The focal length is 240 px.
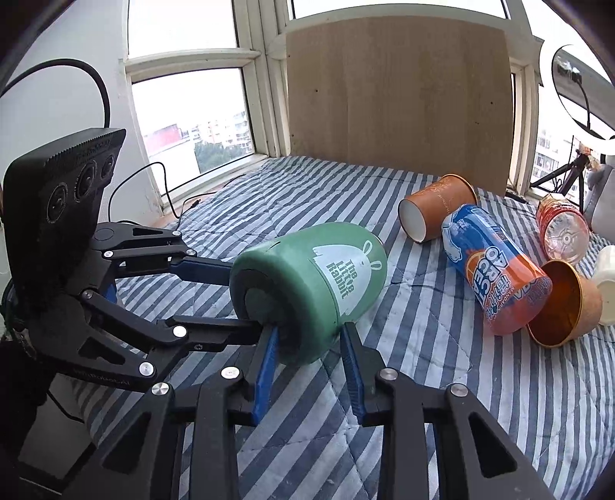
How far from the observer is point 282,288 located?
11.0 centimetres

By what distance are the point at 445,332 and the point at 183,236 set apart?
1.189 feet

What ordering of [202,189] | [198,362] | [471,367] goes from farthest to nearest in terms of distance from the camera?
[202,189] → [198,362] → [471,367]

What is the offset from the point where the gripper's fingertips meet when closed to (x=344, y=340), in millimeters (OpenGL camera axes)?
(16, 1, 21)

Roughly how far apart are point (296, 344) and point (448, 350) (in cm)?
11.8

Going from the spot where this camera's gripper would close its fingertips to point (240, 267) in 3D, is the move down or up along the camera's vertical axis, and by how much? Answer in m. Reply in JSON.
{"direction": "up", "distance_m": 0.036}

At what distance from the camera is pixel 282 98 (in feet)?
1.913

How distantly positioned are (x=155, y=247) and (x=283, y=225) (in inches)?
7.44

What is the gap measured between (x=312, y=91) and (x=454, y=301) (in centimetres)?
56.5

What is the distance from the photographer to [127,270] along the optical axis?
0.412 ft

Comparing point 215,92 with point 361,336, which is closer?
point 361,336

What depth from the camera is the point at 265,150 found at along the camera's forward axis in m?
0.683

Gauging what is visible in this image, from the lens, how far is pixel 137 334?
87mm

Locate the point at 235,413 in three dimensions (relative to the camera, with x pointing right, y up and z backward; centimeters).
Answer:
(-2.4, -4.7, -6.3)

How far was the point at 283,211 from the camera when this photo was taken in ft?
1.124

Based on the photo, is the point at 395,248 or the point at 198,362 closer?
the point at 198,362

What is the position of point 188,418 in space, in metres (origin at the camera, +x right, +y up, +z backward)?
(-0.042, -0.053, -0.062)

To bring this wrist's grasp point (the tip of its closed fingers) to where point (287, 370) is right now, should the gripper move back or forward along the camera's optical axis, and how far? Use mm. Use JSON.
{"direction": "forward", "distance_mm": 24}

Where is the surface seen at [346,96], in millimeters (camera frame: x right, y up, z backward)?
(88, 395, -443)

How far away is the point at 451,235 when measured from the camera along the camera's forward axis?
0.194 metres

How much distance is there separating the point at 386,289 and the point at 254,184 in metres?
0.373

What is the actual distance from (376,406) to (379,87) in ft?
1.844

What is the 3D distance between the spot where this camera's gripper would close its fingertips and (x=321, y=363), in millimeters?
42

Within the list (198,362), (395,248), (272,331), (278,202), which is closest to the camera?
(272,331)

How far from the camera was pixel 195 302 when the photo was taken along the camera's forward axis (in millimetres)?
215

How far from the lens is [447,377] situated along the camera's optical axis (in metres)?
0.131

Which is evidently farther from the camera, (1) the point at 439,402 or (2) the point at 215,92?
(2) the point at 215,92
